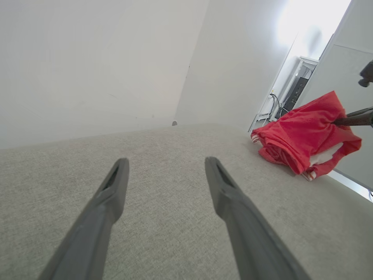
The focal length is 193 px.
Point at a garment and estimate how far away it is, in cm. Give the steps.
Position in the image: (303, 134)
Endpoints: (291, 110), (324, 174)
Apparent size = sqrt((324 - 291)^2 + (174 - 110)^2) = 72 px
Real size: about 13.9 cm
Distance from the camera = focal length * real size / apparent size = 193 * 13.9 / 72 = 37.3 cm
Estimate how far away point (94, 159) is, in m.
0.240
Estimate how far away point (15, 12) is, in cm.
28.6
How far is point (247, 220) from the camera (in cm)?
6.8
